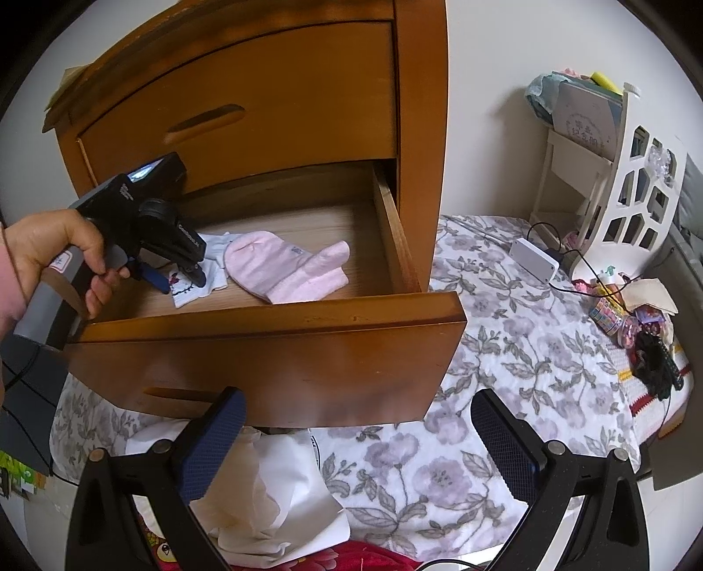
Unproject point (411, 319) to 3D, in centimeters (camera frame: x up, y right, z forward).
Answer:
(-0.4, 2.4, 11.4)

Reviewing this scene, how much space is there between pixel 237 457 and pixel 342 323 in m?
0.175

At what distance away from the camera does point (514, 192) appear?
0.612m

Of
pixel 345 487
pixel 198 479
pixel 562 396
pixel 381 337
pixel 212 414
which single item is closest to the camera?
pixel 198 479

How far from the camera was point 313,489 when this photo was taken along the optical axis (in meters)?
0.254

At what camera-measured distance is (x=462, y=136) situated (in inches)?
19.85

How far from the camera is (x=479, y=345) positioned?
1.311 ft

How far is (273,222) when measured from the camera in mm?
360

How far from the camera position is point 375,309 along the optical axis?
0.387 feet

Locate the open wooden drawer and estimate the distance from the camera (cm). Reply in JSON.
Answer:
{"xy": [273, 346], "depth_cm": 12.1}

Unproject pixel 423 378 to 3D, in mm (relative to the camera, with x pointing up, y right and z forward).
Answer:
(-41, 40, 153)

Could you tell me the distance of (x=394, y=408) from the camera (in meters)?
0.188

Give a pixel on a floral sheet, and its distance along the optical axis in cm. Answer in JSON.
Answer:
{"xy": [505, 351], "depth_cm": 38.7}

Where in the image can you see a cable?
(577, 292)

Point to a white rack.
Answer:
(615, 175)

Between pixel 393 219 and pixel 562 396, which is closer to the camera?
pixel 393 219

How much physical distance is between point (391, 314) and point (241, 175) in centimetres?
23.2

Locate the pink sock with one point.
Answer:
(286,268)

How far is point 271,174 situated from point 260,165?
0.399 feet

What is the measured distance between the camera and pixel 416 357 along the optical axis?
13.2 centimetres

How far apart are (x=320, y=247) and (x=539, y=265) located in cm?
45.8

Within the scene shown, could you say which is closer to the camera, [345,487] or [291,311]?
[291,311]
